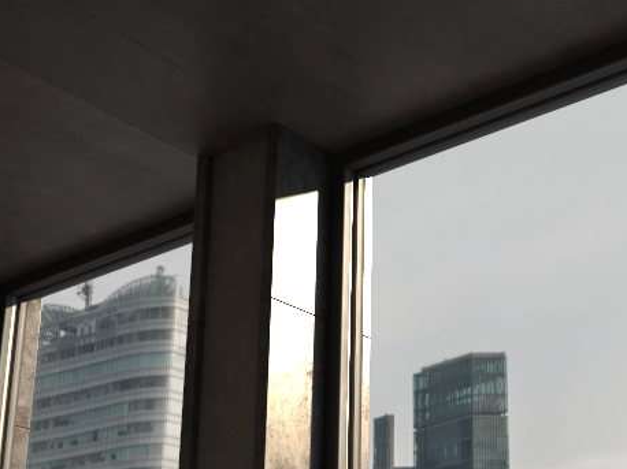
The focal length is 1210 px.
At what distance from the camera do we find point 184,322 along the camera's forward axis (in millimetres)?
4511

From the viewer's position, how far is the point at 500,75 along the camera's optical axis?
146 inches

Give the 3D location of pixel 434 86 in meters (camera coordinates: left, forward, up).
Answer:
(-0.37, 3.78, 0.45)

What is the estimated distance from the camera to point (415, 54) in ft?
11.9

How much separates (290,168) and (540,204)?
875mm

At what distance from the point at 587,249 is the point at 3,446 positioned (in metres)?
2.77

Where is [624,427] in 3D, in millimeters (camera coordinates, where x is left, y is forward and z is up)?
(-821, 3106, -504)

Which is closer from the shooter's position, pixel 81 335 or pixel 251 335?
pixel 251 335

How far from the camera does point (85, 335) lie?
4.91m

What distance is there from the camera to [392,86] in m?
3.79

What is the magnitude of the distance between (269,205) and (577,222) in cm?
102

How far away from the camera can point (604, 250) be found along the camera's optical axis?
334cm

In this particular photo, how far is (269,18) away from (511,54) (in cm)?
71

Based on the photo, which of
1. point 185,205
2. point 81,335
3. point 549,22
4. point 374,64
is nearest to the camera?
point 549,22

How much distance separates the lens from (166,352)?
4.52m

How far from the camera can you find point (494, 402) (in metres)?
3.42

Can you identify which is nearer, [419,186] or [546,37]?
[546,37]

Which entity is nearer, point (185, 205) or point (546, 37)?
point (546, 37)

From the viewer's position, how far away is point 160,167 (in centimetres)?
435

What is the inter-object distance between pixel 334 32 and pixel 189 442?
1333 mm

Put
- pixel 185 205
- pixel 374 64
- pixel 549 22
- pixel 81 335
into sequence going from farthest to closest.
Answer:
pixel 81 335 → pixel 185 205 → pixel 374 64 → pixel 549 22

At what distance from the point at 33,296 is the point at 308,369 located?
1.86m

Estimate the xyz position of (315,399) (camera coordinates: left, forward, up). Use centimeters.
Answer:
(0, 380, -52)
